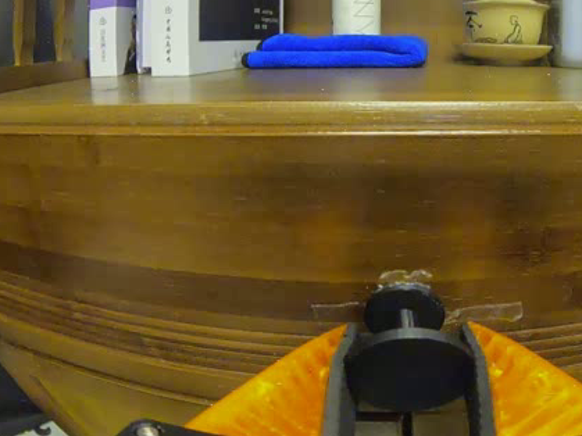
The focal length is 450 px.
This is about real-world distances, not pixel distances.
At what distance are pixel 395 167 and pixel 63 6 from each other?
317mm

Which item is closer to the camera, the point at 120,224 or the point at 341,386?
the point at 341,386

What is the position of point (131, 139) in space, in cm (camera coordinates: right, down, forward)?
(-5.7, -2.8, 15.0)

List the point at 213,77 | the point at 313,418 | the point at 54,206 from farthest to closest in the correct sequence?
1. the point at 213,77
2. the point at 54,206
3. the point at 313,418

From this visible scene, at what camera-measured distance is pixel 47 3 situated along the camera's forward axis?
281 millimetres

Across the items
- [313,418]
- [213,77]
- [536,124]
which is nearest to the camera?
[313,418]

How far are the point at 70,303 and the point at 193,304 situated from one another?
68 mm

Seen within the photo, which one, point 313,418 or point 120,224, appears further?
point 120,224

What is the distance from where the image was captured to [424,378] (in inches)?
4.76

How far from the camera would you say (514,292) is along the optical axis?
14.3 cm

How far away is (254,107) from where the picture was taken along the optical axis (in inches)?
5.64

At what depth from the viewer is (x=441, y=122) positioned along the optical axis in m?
0.128

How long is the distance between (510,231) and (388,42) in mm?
228

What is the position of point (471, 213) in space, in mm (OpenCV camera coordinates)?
(56, -1, 134)

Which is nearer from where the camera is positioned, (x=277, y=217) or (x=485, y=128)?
(x=485, y=128)

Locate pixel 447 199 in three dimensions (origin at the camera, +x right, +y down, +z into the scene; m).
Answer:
(0.048, -0.006, 0.134)

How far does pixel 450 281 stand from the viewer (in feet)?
0.476

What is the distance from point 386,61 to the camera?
0.987 ft

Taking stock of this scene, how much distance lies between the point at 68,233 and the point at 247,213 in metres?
0.082

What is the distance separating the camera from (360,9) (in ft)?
1.091

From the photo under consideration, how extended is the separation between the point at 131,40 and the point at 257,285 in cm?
28.7

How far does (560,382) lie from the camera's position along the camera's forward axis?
94 mm

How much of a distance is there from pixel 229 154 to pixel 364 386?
9.0cm
